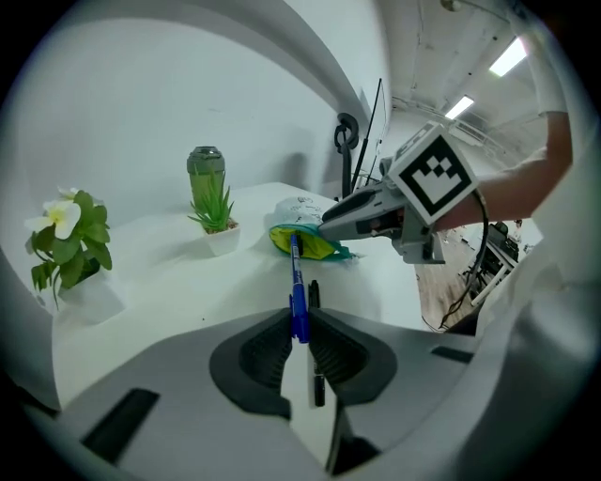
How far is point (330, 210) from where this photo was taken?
0.220 m

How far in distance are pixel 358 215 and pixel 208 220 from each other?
0.634 ft

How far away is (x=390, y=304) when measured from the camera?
0.177m

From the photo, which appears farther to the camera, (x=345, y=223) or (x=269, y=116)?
(x=269, y=116)

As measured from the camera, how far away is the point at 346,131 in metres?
0.667

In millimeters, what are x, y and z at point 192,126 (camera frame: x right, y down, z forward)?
(-326, -347, 307)

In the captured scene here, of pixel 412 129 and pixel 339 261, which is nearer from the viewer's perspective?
pixel 339 261

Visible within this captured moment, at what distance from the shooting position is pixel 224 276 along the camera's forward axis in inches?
6.99

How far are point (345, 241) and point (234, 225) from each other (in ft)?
0.729

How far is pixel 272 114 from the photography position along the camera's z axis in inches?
20.49

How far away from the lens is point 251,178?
615mm

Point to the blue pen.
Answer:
(297, 281)

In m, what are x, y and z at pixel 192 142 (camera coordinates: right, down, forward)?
(-0.331, -0.306, 0.337)

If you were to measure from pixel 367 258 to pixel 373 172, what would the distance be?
3.051 meters

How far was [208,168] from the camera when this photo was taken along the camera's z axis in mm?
250

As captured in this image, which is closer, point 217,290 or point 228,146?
point 217,290

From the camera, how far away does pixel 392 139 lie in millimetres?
2974

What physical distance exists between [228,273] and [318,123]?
3.584 feet
